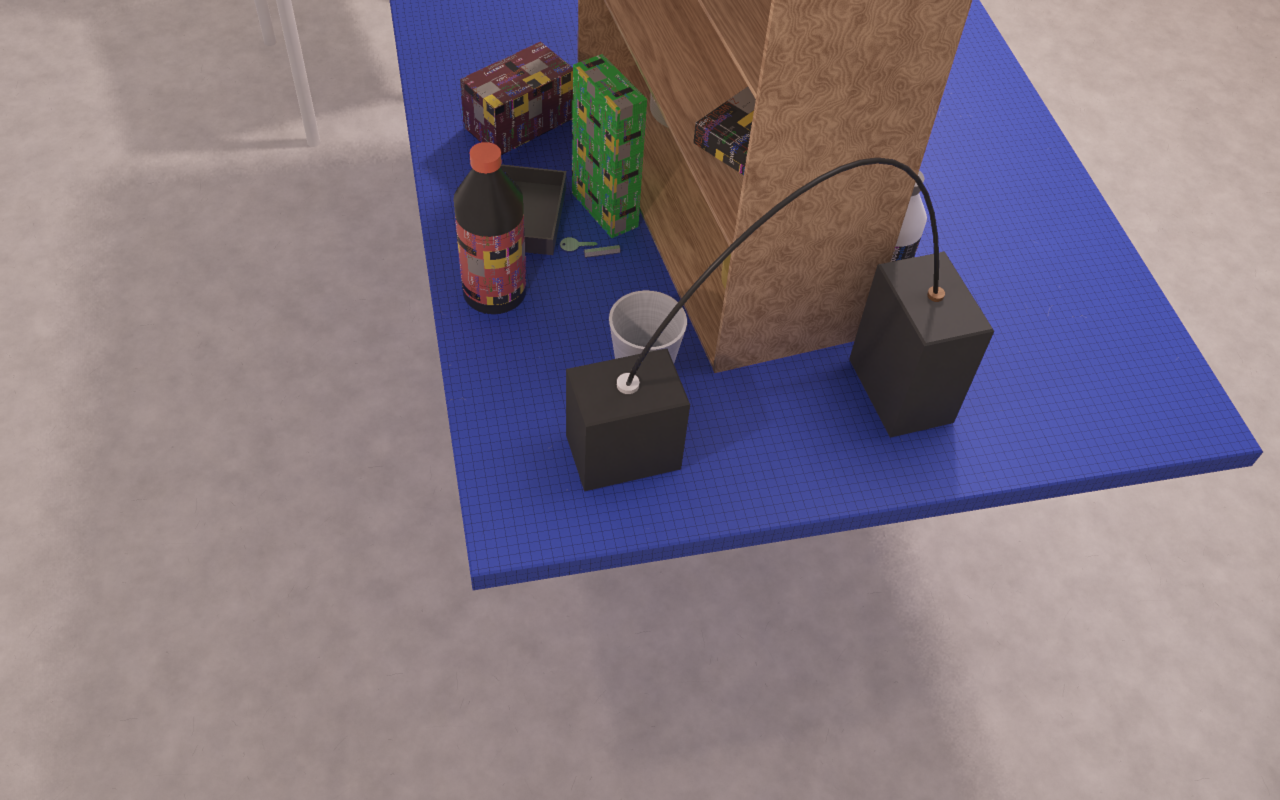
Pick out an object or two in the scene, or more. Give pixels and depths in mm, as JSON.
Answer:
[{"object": "key", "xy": [574, 244], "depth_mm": 1361}, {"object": "box", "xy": [518, 97], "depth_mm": 1402}]

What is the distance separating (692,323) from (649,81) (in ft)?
0.85

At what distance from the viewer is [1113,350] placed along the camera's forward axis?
1310 mm

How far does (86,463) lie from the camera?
208.8 cm

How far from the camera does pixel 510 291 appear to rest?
1.28 m

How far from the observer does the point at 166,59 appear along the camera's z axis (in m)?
2.76

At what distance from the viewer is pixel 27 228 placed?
241.8 centimetres

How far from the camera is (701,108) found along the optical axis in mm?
1239

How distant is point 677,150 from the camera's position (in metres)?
1.46

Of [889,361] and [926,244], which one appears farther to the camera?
[926,244]

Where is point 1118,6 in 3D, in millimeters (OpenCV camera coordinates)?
(1234, -1015, 3084)

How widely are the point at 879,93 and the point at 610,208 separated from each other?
40.6cm

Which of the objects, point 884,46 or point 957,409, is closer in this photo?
point 884,46

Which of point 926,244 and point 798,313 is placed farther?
point 926,244

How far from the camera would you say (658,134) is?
4.855 ft

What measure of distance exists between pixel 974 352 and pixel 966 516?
1.04 m

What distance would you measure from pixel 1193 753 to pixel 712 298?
3.831 feet

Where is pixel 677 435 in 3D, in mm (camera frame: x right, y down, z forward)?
(36, 34, 1133)
